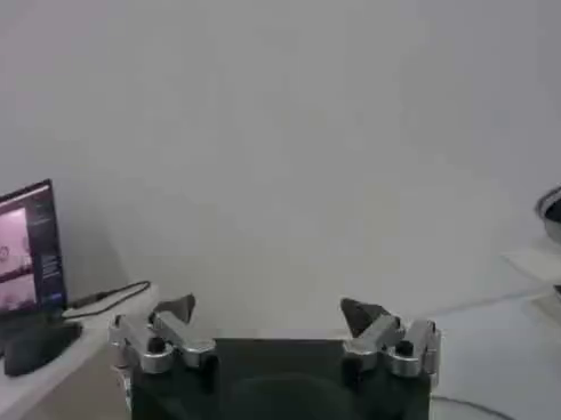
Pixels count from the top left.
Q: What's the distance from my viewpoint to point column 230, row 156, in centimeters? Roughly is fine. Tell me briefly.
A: The camera is separated from point column 230, row 156 by 72 cm.
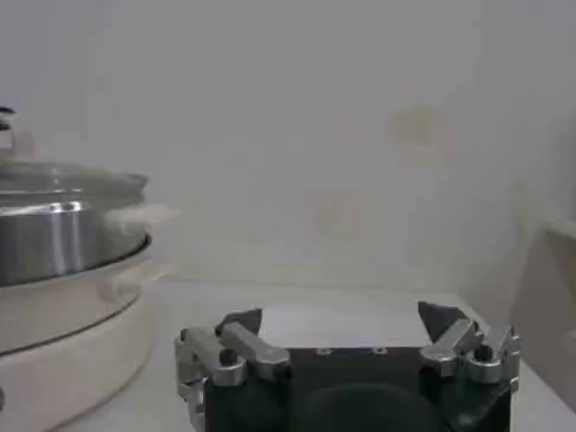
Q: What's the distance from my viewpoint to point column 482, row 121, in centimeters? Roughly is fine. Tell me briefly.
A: The camera is separated from point column 482, row 121 by 67 cm.
